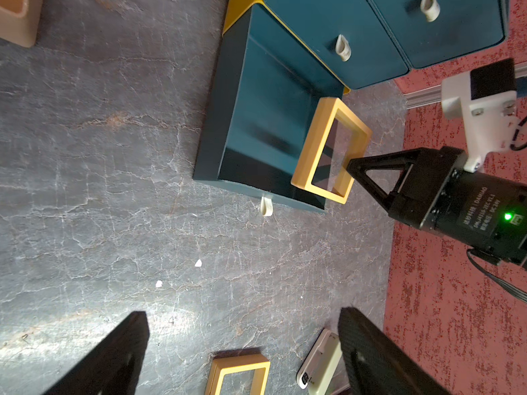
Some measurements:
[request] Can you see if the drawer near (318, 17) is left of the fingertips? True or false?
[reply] false
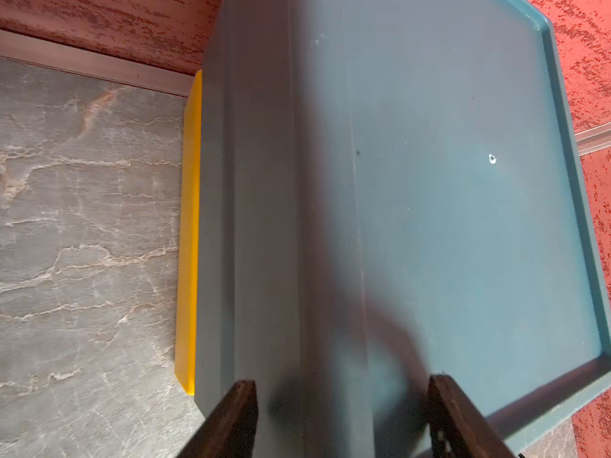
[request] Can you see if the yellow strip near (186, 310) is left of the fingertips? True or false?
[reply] true
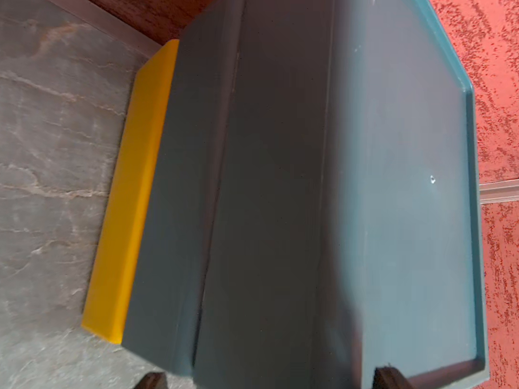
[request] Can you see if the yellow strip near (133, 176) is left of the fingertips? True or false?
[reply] true
